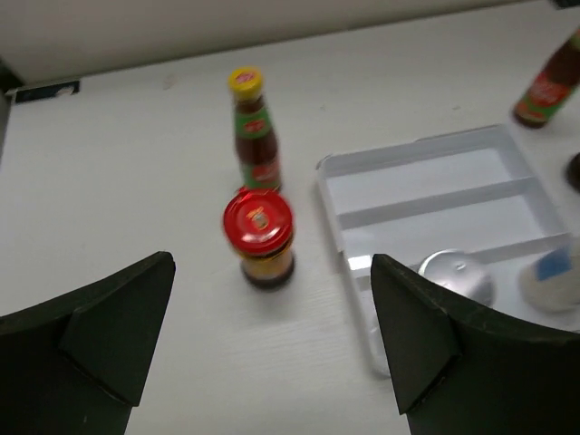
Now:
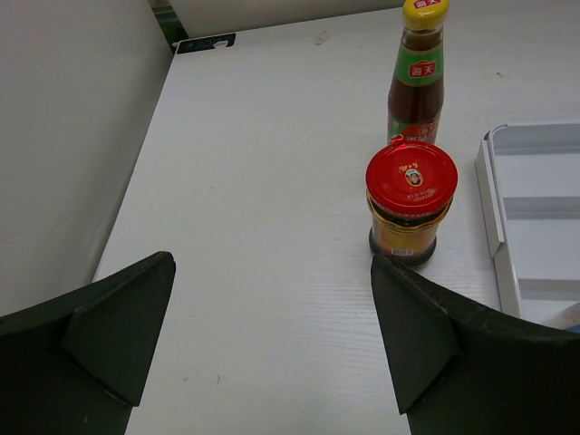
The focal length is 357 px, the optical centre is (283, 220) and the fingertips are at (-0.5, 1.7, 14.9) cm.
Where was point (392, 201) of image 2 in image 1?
[248, 241]
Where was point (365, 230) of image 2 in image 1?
[236, 262]
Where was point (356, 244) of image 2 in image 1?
[232, 273]
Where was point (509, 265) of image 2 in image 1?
[348, 269]
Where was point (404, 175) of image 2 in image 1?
[253, 220]
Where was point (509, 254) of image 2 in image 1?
[347, 259]
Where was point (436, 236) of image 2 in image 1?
[293, 255]
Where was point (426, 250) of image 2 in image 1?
[286, 270]
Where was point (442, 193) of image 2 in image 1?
[284, 230]
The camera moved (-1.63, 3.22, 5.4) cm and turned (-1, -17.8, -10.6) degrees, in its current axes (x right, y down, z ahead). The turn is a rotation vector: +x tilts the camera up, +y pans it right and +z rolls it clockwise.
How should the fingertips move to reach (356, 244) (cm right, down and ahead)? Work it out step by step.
Match in image 1: (232, 273)
Lens distortion: small
With the camera's turn undone = (232, 273) rotated by (1, 17.8, 10.6) degrees = (335, 267)
Disparity in y = 267 − 244 = 23 px
Pixels from centre = 267 − 220 = 47 px
Depth = (focal length × move down − pixels from centre × move ahead) ÷ disparity = (357 × 3.22 − 47 × 5.4) ÷ 23 = (1149.54 − 253.8) ÷ 23 = 895.74 ÷ 23 = 38.9 cm
Right of the camera = (x − centre x) × depth ÷ focal length = (356 − 283) × 38.9 ÷ 357 = 8.0 cm
Down from the camera = (y − centre y) × depth ÷ focal length = (244 − 220) × 38.9 ÷ 357 = 2.6 cm
Offset = (right, down, depth) − fingertips = (8.0, 2.6, 38.9) − (-0.5, 1.7, 14.9) = (8.5, 0.9, 24.0) cm
Would the fingertips close on that exact spot? no
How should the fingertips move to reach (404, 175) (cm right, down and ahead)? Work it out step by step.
Match in image 1: (253, 220)
Lens distortion: small
With the camera's turn undone = (253, 220) rotated by (1, 17.8, 10.6) degrees = (366, 219)
Disparity in y = 219 − 175 = 44 px
Pixels from centre = 219 − 220 = -1 px
Depth = (focal length × move down − pixels from centre × move ahead) ÷ disparity = (357 × 3.22 − (-1) × 5.4) ÷ 44 = (1149.54 − (-5.4)) ÷ 44 = 1154.94 ÷ 44 = 26.2 cm
Right of the camera = (x − centre x) × depth ÷ focal length = (404 − 283) × 26.2 ÷ 357 = 8.9 cm
Down from the camera = (y − centre y) × depth ÷ focal length = (175 − 220) × 26.2 ÷ 357 = -3.3 cm
Offset = (right, down, depth) − fingertips = (8.9, -3.3, 26.2) − (-0.5, 1.7, 14.9) = (9.4, -5.0, 11.3) cm
Would the fingertips close on that exact spot? no
